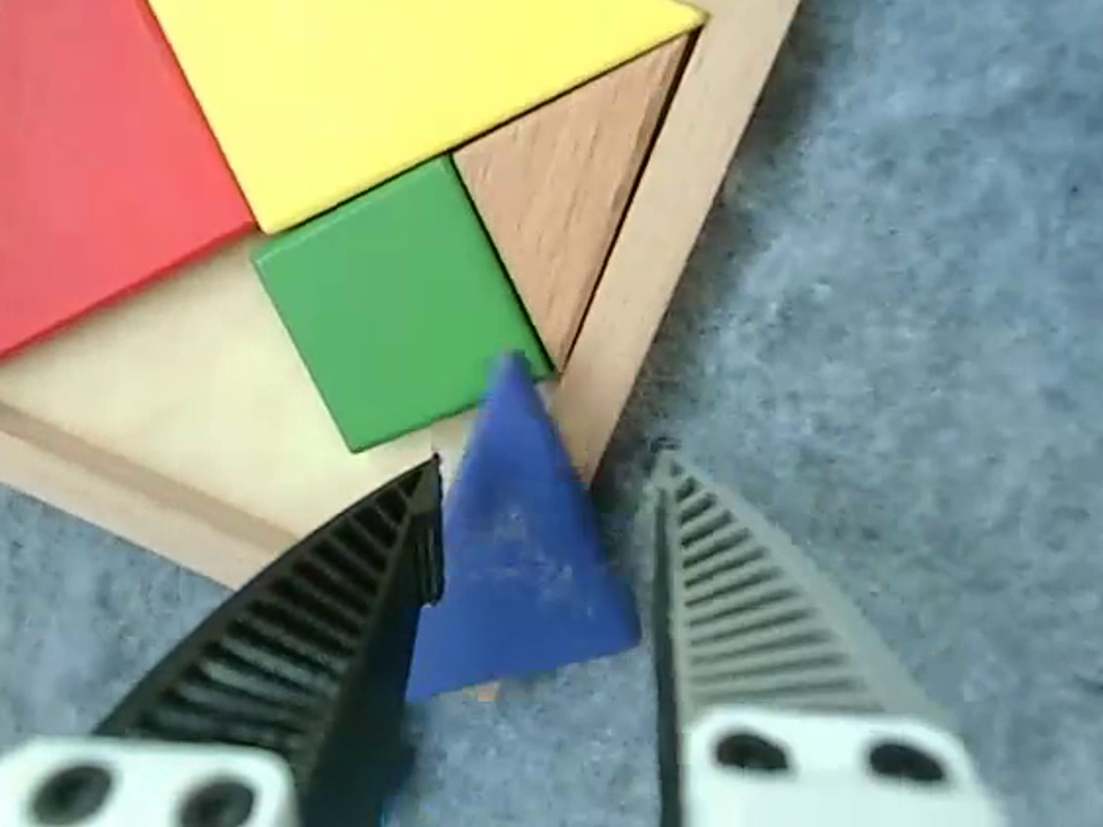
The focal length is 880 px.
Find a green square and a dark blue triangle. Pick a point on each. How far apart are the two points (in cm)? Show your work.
Green square: pixel (390, 292), depth ≈ 13.1 cm
Dark blue triangle: pixel (535, 602), depth ≈ 13.6 cm
Offset across the image ≈ 5.2 cm
Depth offset = 13.6 - 13.1 = 0.5 cm
Total distance = √(offset across the image² + depth offset²) = √(5.2² + 0.5²) = 5.2 cm
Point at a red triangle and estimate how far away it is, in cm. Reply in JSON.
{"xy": [98, 189], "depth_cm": 13.8}
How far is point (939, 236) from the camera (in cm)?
12.0
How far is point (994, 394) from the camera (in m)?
0.124
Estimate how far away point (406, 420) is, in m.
0.136
